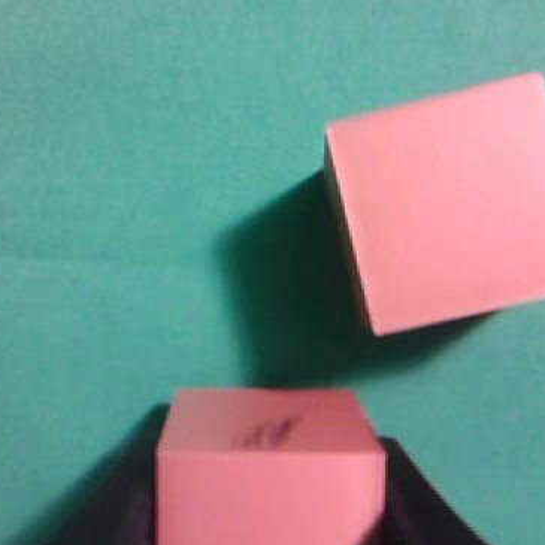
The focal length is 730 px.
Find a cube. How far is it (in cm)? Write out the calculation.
Pixel: (454, 200)
Edges: (429, 99), (482, 312)
Size in the image = √((482 − 429)² + (312 − 99)²) = 219 px
Physical size ≈ 3.1 cm
Depth = focal length × physical size ÷ size in the image = 730 × 3.1 ÷ 219 = 10.3 cm
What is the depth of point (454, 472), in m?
0.130
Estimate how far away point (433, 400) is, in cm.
13.1
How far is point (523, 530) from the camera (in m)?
0.129
